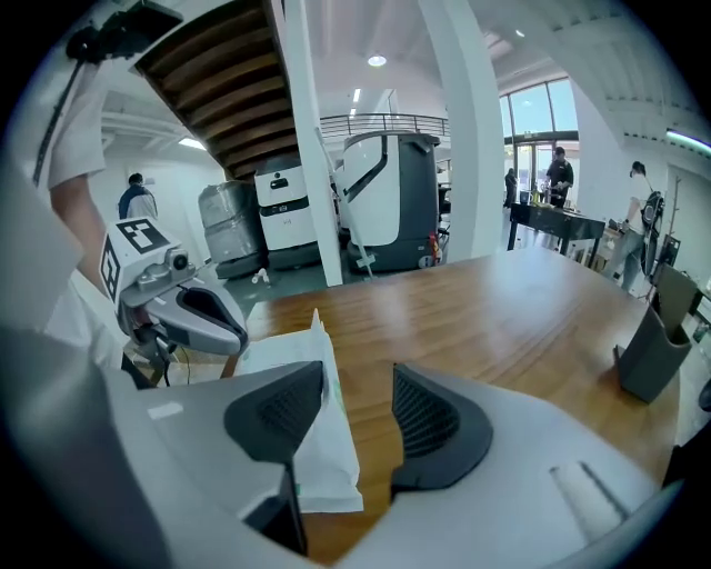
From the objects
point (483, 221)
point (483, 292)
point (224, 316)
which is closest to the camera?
point (224, 316)

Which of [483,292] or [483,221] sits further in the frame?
[483,221]

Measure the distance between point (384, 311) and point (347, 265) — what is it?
1.29m

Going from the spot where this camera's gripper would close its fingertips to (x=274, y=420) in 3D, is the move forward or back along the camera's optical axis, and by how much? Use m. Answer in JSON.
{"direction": "back", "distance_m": 0.048}

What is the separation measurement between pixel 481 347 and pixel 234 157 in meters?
3.04

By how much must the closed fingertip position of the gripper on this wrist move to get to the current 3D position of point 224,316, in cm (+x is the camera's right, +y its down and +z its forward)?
(-12.7, -1.8, 3.5)

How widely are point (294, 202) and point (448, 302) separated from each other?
60.38 inches

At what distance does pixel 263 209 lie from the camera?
137.6 cm

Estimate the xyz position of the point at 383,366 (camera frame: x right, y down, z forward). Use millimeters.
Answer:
(33, 107, 196)

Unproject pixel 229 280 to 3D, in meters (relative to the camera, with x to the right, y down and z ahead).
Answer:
(-1.495, -0.008, 1.673)

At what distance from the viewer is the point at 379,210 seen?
1119 millimetres

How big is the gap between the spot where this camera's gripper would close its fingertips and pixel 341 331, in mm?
158

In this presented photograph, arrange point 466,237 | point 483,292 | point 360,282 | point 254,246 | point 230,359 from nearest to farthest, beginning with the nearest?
point 230,359 < point 483,292 < point 360,282 < point 466,237 < point 254,246

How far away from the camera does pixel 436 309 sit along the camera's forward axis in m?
0.27

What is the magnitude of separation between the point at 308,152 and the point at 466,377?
101.8 centimetres

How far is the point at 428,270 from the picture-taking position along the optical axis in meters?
0.40

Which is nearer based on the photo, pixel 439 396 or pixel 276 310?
pixel 439 396

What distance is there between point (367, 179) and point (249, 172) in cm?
216.5

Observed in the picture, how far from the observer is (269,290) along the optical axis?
1.37 meters

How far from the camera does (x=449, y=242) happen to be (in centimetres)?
103.2

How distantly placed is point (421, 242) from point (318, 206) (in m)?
0.78

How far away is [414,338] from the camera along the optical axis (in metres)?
0.23

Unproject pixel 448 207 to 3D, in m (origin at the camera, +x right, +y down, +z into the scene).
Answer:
(0.967, -0.792, 1.578)

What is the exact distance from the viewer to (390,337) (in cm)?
23.7

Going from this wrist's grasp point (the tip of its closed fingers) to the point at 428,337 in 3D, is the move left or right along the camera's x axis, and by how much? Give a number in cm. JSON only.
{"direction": "right", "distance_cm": 10.9}

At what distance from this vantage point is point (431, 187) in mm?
1050

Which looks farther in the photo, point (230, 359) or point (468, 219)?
point (468, 219)
